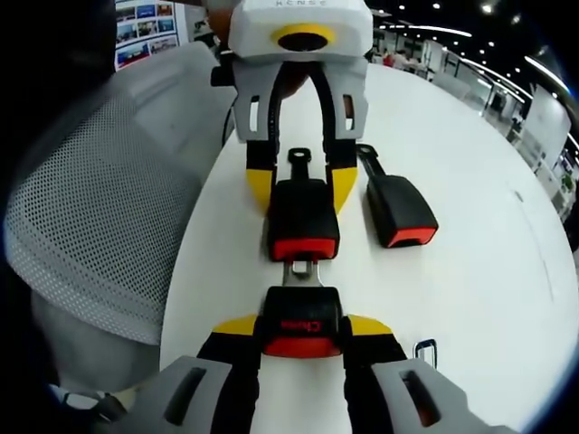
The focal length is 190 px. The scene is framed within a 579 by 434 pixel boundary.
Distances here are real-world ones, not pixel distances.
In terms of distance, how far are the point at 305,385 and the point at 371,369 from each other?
0.269 ft

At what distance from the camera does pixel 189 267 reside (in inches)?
6.09

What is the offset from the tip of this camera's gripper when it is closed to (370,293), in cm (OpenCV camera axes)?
(5.7, -0.6, 1.5)

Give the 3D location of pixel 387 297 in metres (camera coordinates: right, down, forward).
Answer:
(0.076, 0.060, 0.137)

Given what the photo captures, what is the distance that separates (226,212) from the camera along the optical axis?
0.189 metres

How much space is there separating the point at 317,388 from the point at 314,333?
55 mm

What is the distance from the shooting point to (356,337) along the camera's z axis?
0.256 feet

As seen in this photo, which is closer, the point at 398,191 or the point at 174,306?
the point at 174,306

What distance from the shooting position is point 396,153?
250mm

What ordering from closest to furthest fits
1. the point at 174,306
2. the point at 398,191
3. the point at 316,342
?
the point at 316,342 → the point at 174,306 → the point at 398,191

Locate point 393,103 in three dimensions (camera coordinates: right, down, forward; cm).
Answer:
(26.8, -33.2, 39.8)

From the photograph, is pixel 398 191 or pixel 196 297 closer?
pixel 196 297

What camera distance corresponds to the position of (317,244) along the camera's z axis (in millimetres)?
140

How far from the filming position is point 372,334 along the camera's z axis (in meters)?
0.079

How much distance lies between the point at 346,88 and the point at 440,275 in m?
0.183

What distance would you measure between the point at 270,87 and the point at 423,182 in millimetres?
223

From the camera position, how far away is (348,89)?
0.109m

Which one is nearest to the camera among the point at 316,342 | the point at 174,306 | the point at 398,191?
the point at 316,342

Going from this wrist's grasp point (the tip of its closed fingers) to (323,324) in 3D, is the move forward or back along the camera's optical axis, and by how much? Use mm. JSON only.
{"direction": "back", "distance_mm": 25}

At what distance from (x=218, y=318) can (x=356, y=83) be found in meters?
0.206

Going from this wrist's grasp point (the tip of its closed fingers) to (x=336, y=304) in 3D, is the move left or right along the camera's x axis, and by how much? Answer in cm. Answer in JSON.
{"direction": "right", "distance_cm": 2.1}

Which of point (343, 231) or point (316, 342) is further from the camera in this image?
point (343, 231)

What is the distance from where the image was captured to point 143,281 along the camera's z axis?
0.137m

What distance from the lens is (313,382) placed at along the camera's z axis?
10.3 cm

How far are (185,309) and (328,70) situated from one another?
21.5cm

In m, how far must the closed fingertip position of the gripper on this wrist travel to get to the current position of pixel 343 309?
0.034

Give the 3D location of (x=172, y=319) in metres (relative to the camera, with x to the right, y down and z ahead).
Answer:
(-0.106, 0.082, 0.126)
